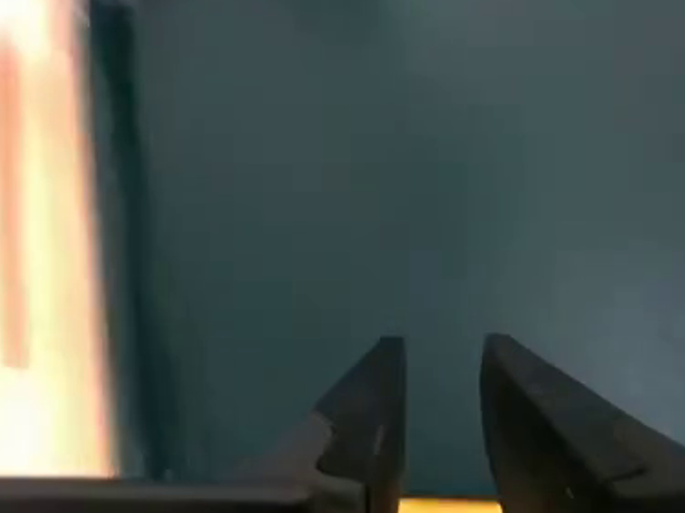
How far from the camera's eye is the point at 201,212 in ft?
0.87

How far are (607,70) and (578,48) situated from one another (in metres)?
0.02

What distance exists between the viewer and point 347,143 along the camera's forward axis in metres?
0.26

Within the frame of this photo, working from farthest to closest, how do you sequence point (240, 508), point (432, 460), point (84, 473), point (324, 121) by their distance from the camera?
point (324, 121), point (84, 473), point (432, 460), point (240, 508)

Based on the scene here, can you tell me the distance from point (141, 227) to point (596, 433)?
0.24m

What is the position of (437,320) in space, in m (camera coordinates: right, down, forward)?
(0.036, 0.024, 0.218)

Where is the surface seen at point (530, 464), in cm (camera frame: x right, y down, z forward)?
(2.6, 2.9, 8.0)

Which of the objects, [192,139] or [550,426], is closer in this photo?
[550,426]

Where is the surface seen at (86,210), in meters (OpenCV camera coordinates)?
(-0.120, -0.022, 0.287)

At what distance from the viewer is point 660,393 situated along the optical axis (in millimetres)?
187

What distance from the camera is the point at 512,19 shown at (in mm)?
260

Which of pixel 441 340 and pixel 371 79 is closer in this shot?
pixel 441 340

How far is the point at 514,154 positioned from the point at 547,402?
0.578 ft

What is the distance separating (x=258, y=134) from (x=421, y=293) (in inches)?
4.36

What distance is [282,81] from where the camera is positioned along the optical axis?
0.931 ft

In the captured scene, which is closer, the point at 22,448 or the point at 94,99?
the point at 22,448

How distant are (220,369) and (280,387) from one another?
2.7 centimetres

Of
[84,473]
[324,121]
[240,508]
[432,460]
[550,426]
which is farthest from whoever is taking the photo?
[324,121]

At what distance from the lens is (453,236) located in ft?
0.75

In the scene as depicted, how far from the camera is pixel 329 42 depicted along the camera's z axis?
0.935 ft

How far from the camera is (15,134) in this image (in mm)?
321

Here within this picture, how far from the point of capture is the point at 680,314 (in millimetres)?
194

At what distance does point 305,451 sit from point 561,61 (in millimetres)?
231
